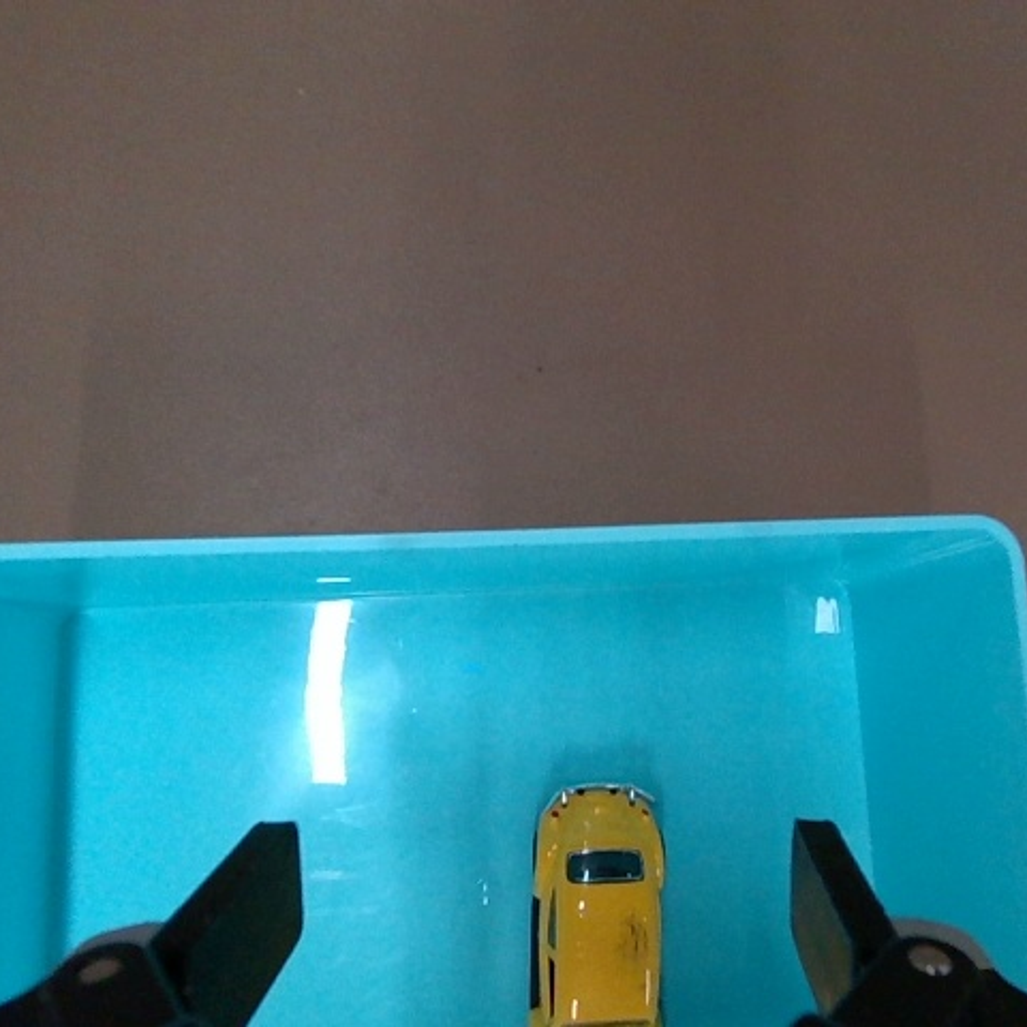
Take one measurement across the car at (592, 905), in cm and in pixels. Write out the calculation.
True size ≈ 4.1 cm
Opposite edges: (533, 905), (660, 907)
Size in pixels = √((660 - 533)² + (907 - 905)²) = 127 px
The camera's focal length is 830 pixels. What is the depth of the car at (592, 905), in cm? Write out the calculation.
Depth = focal length × true size / size in pixels = 830 × 4.1 / 127 = 26.8 cm
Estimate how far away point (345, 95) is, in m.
0.335
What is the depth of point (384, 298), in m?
0.325
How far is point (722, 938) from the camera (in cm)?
30.9
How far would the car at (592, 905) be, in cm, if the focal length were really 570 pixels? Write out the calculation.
Depth = focal length × true size / size in pixels = 570 × 4.1 / 127 = 18.4 cm
